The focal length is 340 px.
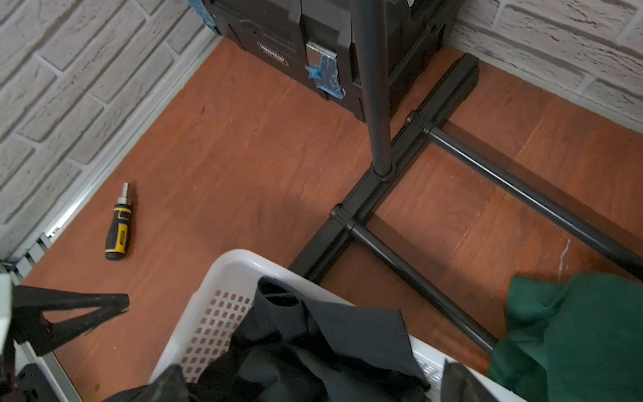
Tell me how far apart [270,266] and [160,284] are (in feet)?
0.788

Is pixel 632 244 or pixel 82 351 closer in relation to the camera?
pixel 632 244

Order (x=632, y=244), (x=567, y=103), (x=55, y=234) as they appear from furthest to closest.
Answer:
(x=55, y=234) → (x=567, y=103) → (x=632, y=244)

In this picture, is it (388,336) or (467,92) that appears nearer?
(388,336)

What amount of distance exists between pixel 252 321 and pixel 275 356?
2.35 inches

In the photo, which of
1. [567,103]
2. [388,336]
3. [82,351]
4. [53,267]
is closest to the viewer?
[388,336]

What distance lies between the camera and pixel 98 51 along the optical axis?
55.3cm

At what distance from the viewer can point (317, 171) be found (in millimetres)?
497

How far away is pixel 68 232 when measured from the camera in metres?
0.567

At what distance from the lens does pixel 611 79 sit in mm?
398

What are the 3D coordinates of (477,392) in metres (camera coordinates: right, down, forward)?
(0.038, 0.044, 0.085)

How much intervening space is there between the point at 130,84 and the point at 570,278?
747 mm

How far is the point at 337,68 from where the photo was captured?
395 mm

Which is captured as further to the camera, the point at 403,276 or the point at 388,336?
the point at 403,276

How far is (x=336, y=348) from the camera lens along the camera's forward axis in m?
0.344

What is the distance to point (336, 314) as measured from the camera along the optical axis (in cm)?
31.8

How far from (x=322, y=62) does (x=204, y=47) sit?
0.360 meters

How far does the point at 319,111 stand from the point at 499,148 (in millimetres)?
260

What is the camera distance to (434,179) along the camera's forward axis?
45.5 centimetres

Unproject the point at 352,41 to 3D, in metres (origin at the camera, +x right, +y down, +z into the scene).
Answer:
(0.031, -0.155, 0.347)

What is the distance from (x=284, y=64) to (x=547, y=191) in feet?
1.306

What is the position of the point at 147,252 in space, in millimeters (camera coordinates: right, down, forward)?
(-272, 74, 523)

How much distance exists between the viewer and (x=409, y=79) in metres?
0.456
